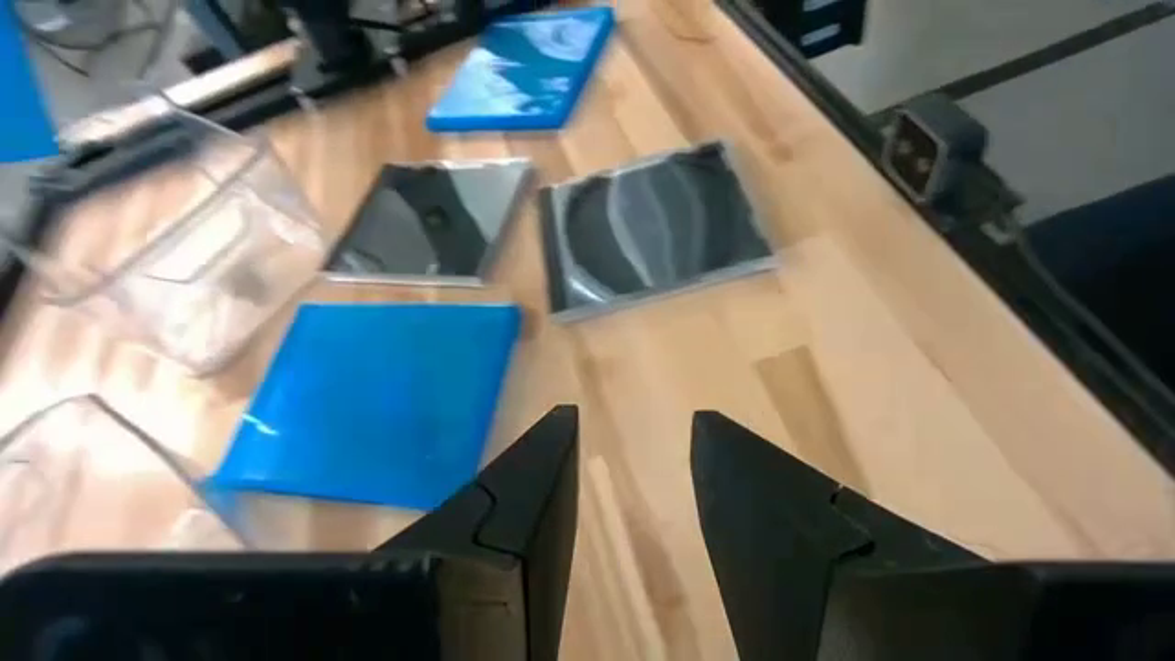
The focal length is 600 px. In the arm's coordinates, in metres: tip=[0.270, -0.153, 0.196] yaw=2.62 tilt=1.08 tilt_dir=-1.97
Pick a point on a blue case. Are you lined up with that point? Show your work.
Blue case: at (369, 419)
Going straight down, the gripper lands: below the picture
Error right in the picture: about -0.193 m
Error up in the picture: about 0.144 m
Picture right, in the arm's axes = (cos(yaw), sin(yaw)) = (cos(2.62), sin(2.62)) = (-0.867, 0.498)
Picture up, in the arm's axes = (-sin(yaw), cos(yaw)) = (-0.498, -0.867)
Move = error right * picture right + error up * picture up = -0.193 * (-0.867, 0.498) + 0.144 * (-0.498, -0.867) = (0.096, -0.221) m
New position = tip + move = (0.270, -0.153) + (0.096, -0.221) = (0.366, -0.374) m
Distance to move = sqrt(0.096^2 + (-0.221)^2) = 0.241 m
Lined up (within 0.02 m)? 0.241 >= 0.02, so no
